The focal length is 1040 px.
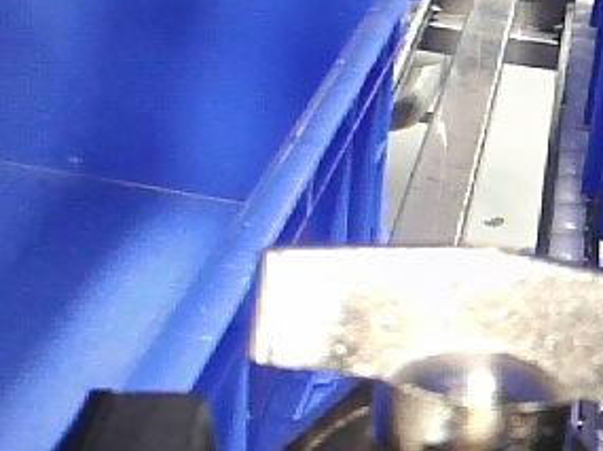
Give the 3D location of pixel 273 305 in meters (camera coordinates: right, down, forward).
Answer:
(-0.003, 0.009, 0.120)

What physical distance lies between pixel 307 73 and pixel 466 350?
46.2 cm

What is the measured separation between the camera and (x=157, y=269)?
56.4cm

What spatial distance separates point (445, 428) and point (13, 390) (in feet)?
1.36

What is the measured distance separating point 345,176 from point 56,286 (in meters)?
0.18

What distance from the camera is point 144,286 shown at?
0.55 m

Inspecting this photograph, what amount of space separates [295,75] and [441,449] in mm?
473

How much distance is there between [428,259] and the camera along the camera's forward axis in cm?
11.5

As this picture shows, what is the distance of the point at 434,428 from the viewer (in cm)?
10.9

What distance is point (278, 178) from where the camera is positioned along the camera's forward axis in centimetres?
35.1

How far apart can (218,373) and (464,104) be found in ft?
1.64

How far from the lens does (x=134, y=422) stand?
0.11 metres

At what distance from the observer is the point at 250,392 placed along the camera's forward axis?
0.33 m

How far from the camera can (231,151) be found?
60.6 centimetres

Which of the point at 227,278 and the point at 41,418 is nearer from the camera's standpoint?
the point at 227,278

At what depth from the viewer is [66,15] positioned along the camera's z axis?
23.21 inches

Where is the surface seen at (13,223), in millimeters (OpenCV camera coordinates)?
(-154, -2, 594)

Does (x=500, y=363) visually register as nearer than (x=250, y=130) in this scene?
Yes

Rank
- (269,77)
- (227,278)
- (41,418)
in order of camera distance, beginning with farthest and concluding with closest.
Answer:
(269,77)
(41,418)
(227,278)

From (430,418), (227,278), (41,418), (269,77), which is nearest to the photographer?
(430,418)

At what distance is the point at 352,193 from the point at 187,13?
164 mm

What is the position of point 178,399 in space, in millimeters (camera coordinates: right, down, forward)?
(-12, 18, 111)
